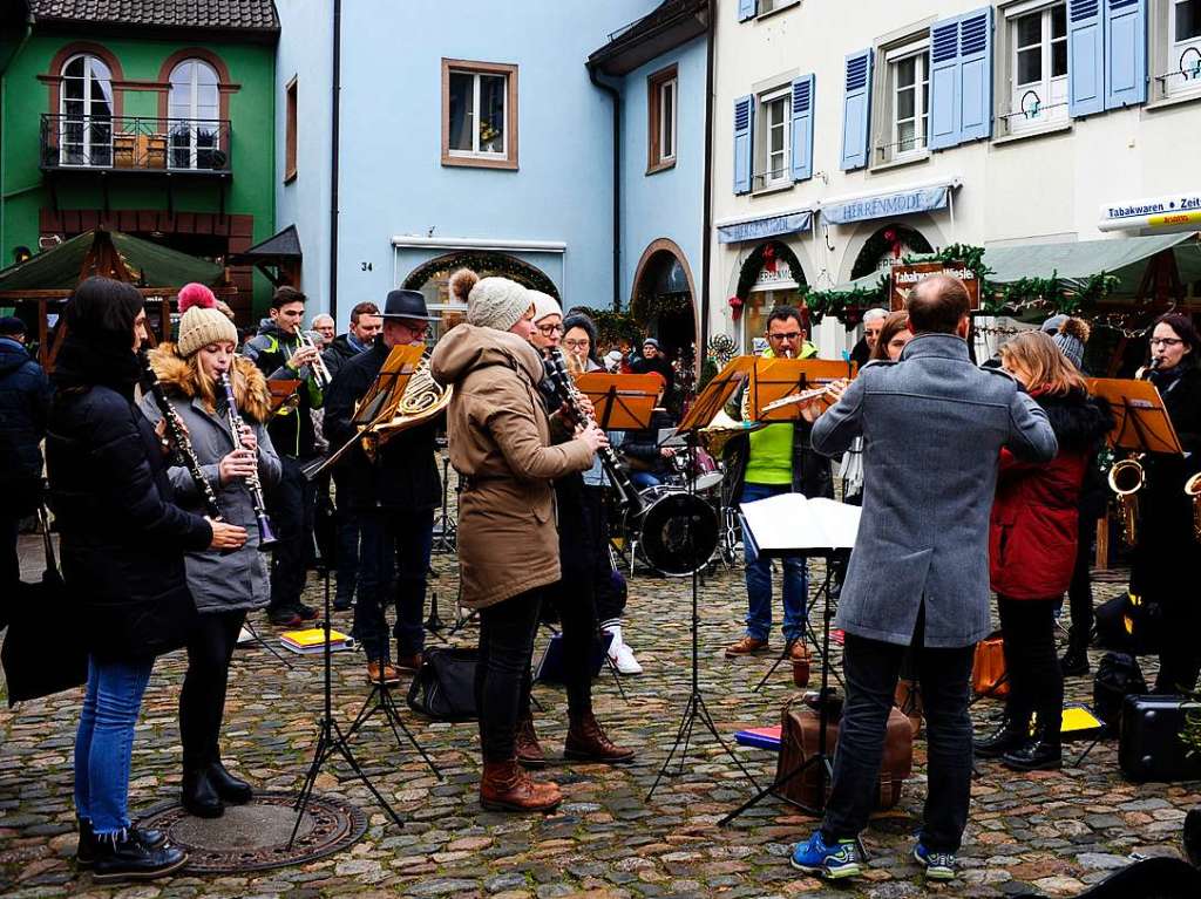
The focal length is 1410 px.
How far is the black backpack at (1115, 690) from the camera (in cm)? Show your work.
Endpoints: (1114, 651), (1114, 735)
Real size ≈ 38.2 cm
Apparent size = 735 − 651 = 84 px
Depth = focal length × real size / apparent size = 1410 × 38.2 / 84 = 641.2 cm
